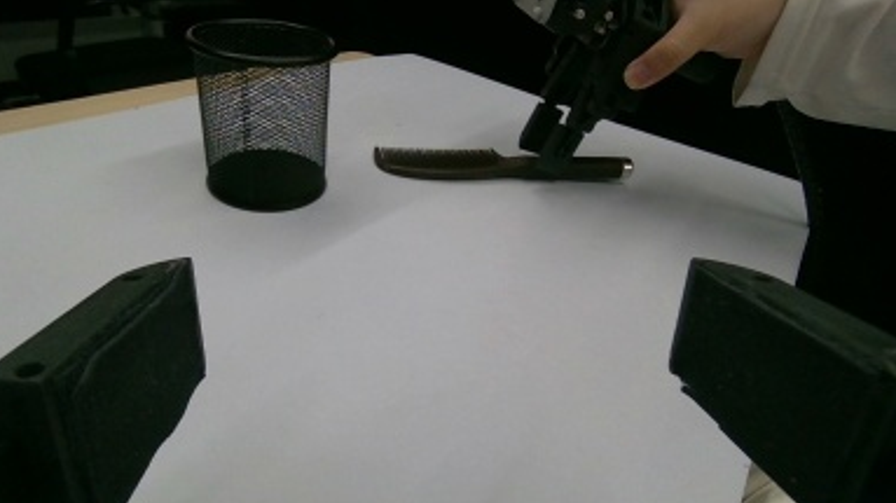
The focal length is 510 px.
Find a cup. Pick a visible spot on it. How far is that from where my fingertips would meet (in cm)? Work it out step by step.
Where the fingertips would meet: at (449, 287), depth ≈ 11.2 cm
Cup: at (274, 178), depth ≈ 32.5 cm
Ahead = object depth - fingertip depth = 32.5 - 11.2 = 21.3 cm
Right of the fingertips ≈ -9.3 cm
Down from the fingertips ≈ -6.6 cm
Total distance = √(ahead² + right² + down²) = √(21.3² + (-9.3)² + (-6.6)²) = 24.2 cm
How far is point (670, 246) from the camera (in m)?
0.370
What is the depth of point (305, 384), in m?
0.229
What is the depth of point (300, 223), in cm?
33.1
